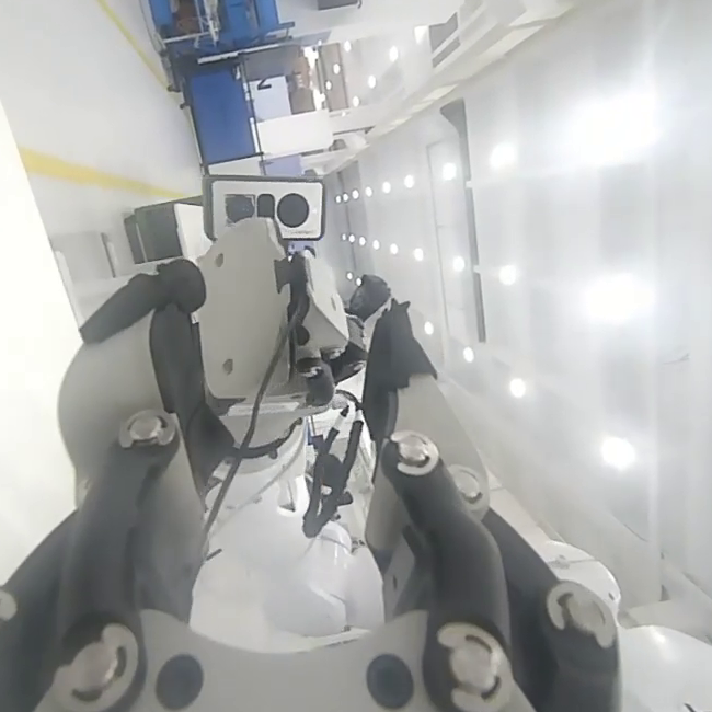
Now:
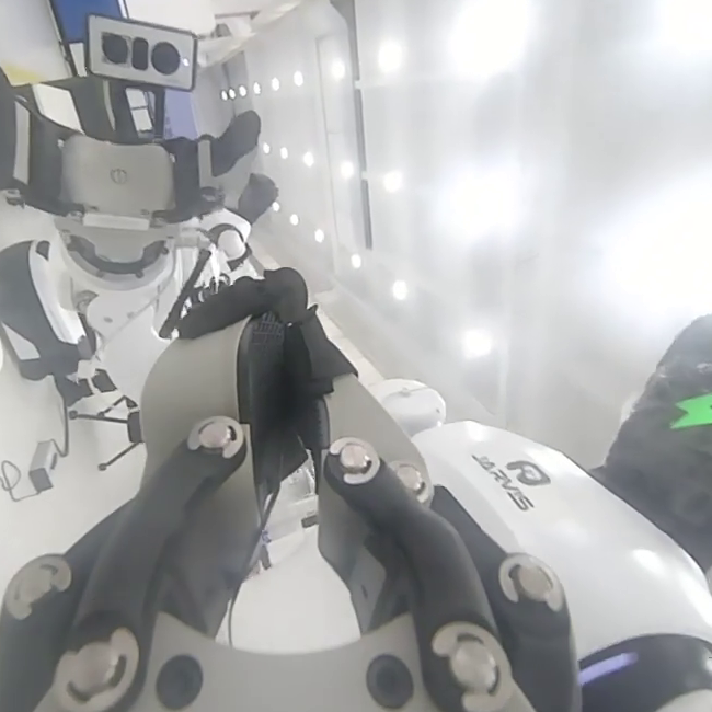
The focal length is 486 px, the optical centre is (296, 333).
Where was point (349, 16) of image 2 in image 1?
[461, 124]
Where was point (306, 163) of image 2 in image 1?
[416, 258]
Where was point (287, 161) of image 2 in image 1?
[397, 257]
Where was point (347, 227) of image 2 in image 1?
[459, 320]
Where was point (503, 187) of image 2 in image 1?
[640, 282]
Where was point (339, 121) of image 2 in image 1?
[450, 218]
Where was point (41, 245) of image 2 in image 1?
hidden
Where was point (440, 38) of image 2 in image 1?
[558, 138]
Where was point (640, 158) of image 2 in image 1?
out of view
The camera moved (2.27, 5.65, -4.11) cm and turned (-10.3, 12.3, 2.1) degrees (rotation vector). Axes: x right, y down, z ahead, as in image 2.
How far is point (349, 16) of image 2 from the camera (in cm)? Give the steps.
Match in image 1: (461, 124)
Lens distortion: small
Corrected for the turn = (461, 124) rotated by (10.3, -12.3, -2.1) degrees = (352, 20)
Shift in y = 20 - 16 = 4 px, too small to triangulate
Depth by eye: about 638.8 cm
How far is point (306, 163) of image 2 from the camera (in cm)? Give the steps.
Match in image 1: (416, 258)
Lens distortion: small
Corrected for the turn = (416, 258) rotated by (10.3, -12.3, -2.1) degrees = (308, 166)
Shift in y = 166 - 163 = 3 px, too small to triangulate
Depth by eye: about 758.7 cm
